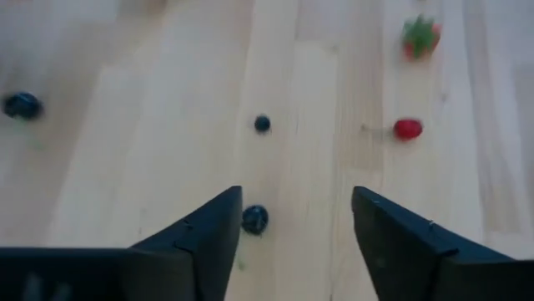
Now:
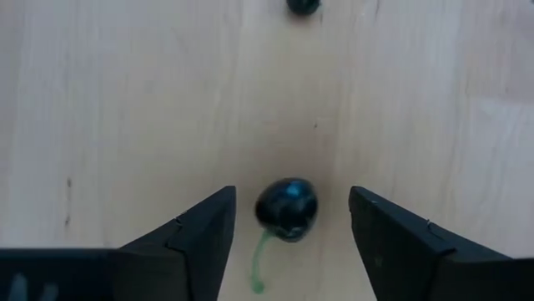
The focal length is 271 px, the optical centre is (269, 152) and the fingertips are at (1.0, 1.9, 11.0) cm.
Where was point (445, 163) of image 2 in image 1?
[331, 198]
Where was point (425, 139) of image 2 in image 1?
[320, 186]
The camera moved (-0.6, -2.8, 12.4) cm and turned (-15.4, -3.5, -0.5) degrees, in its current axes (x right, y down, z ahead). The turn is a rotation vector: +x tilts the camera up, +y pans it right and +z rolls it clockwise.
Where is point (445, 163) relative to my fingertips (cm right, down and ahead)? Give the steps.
In image 1: (331, 198)
Lens distortion: small
Corrected for the turn = (331, 198) rotated by (15.4, 3.5, 0.5) degrees = (348, 125)
Disparity in x = 348 - 445 = -97 px
Pixels from centre = 348 - 269 = 79 px
Depth = (focal length × move right - pixels from centre × move ahead) / disparity = (271 × (-0.6) - 79 × 12.4) / (-97) = (-162.6 - 979.6) / (-97) = -1142.2 / (-97) = 11.8 cm
Right of the camera = (x - centre x) × depth / focal length = (445 - 269) × 11.8 / 271 = 7.7 cm
Down from the camera = (y - centre y) × depth / focal length = (163 - 152) × 11.8 / 271 = 0.5 cm
Offset = (right, down, depth) - fingertips = (7.7, 0.5, 11.8) - (1.0, 1.9, 11.0) = (6.7, -1.4, 0.8) cm
Is that point where the fingertips would close? no
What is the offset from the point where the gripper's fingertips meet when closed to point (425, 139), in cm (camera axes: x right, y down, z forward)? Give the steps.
In image 1: (320, 186)
Lens distortion: small
Corrected for the turn = (320, 186) rotated by (15.4, 3.5, 0.5) degrees = (338, 113)
Disparity in x = 338 - 425 = -87 px
Pixels from centre = 338 - 269 = 69 px
Depth = (focal length × move right - pixels from centre × move ahead) / disparity = (271 × (-0.6) - 69 × 12.4) / (-87) = (-162.6 - 855.6) / (-87) = -1018.2 / (-87) = 11.7 cm
Right of the camera = (x - centre x) × depth / focal length = (425 - 269) × 11.7 / 271 = 6.7 cm
Down from the camera = (y - centre y) × depth / focal length = (139 - 152) × 11.7 / 271 = -0.6 cm
Offset = (right, down, depth) - fingertips = (6.7, -0.6, 11.7) - (1.0, 1.9, 11.0) = (5.7, -2.5, 0.7) cm
Is that point where the fingertips would close? no
